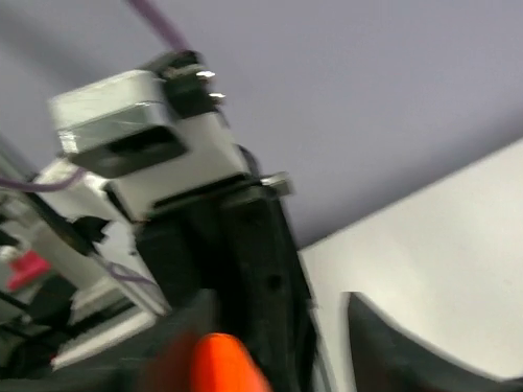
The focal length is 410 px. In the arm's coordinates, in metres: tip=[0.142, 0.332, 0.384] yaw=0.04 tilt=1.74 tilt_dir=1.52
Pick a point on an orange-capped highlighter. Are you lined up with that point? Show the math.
Orange-capped highlighter: at (230, 386)
Spot straight below the gripper: below the picture
Error right in the picture ~ -0.010 m
Error up in the picture ~ -0.036 m, after correcting for the viewing angle (in raw pixels, the point is above the landing spot)
Picture right, in the arm's axes = (cos(yaw), sin(yaw)) = (cos(0.04), sin(0.04)) = (0.999, 0.040)
Picture up, in the arm's axes = (-sin(yaw), cos(yaw)) = (-0.040, 0.999)
Move = error right * picture right + error up * picture up = -0.010 * (0.999, 0.040) + (-0.036) * (-0.040, 0.999) = (-0.009, -0.036) m
New position = tip + move = (0.142, 0.332) + (-0.009, -0.036) = (0.133, 0.296) m
Distance to move = sqrt((-0.009)**2 + (-0.036)**2) = 0.037 m
Lined up (within 0.02 m)? 0.037 >= 0.02, so no
